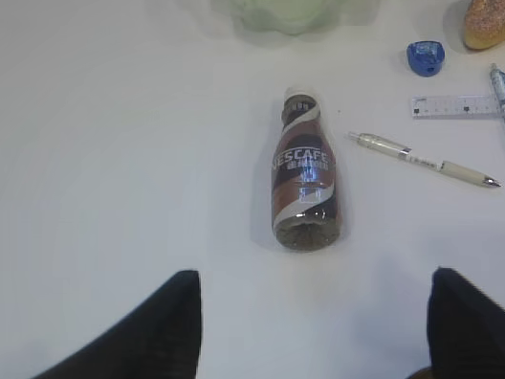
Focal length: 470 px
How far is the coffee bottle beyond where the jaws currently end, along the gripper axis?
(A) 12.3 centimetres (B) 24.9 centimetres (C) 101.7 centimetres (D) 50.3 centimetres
(B) 24.9 centimetres
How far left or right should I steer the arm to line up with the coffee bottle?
Left by 0.4 centimetres
